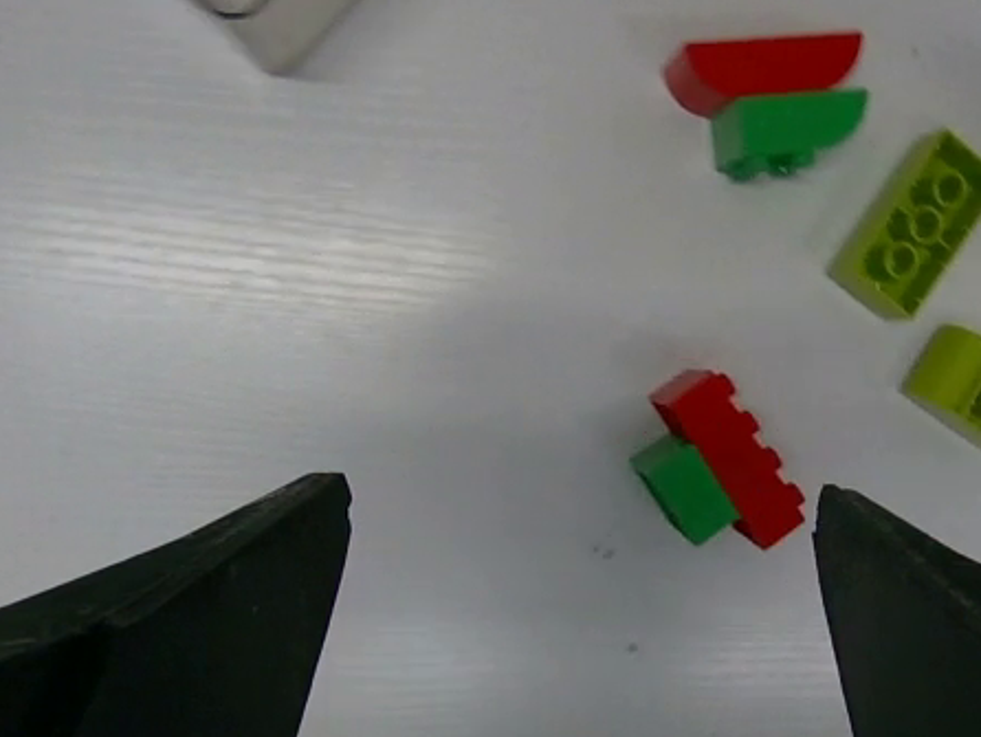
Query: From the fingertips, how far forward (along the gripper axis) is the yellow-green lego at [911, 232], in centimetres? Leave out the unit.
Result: 16
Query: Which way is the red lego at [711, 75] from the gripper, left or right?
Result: right
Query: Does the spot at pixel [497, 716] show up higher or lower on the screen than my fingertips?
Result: Lower.
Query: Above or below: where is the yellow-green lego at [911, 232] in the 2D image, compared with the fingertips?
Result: Above.
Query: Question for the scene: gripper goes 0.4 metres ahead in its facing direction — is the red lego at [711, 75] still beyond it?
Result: Nope.
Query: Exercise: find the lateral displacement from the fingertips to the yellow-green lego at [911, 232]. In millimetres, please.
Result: 113 right
